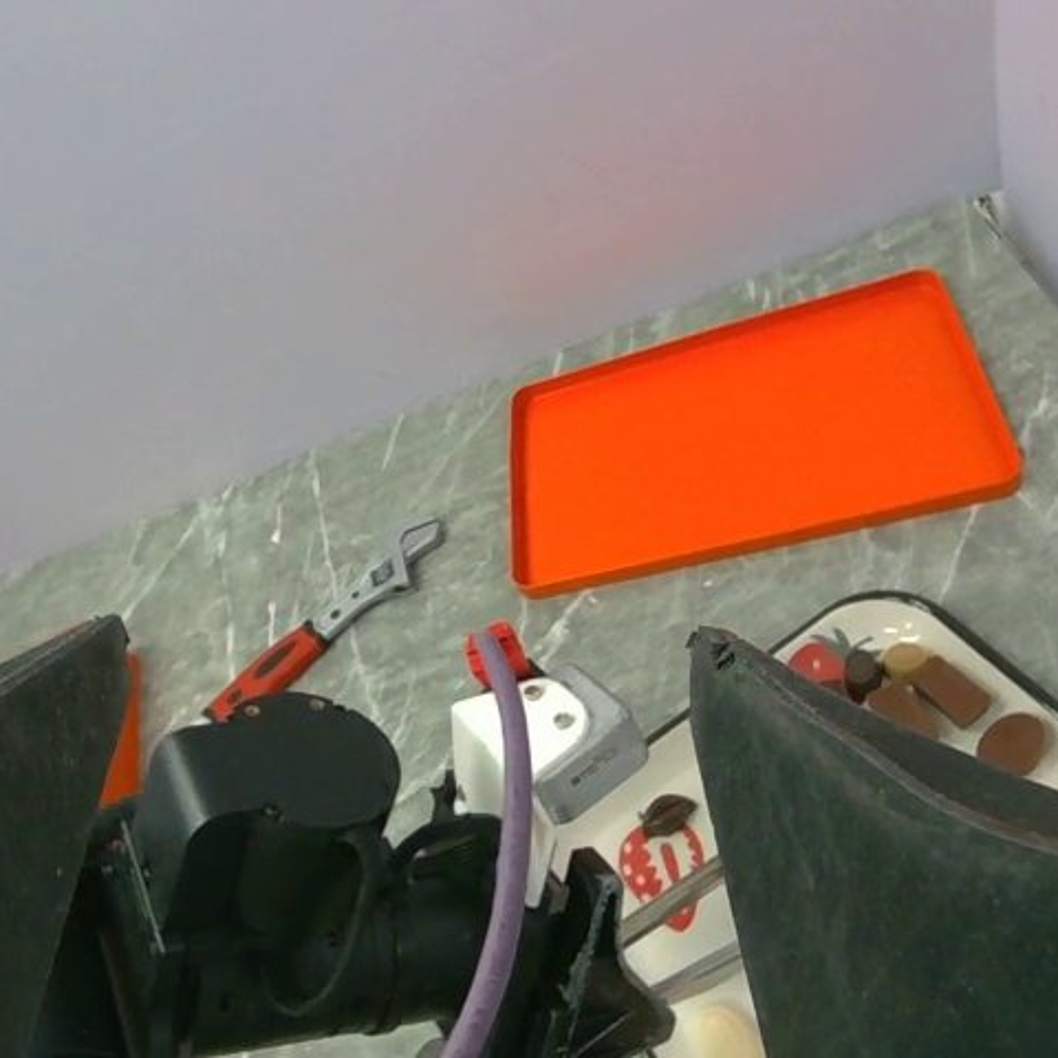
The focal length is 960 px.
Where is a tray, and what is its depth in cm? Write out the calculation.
Pixel: (805, 424)
Opposite edges: (513, 482), (986, 378)
Size in the image = sqrt((986 - 513)^2 + (482 - 378)^2) = 484 px
Real size ≈ 32.5 cm
Distance = focal length * real size / size in the image = 960 * 32.5 / 484 = 64.5 cm
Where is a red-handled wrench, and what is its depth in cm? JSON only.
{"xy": [278, 666], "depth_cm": 71.5}
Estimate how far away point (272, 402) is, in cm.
84.1
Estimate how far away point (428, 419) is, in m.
0.830
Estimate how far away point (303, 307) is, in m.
0.772
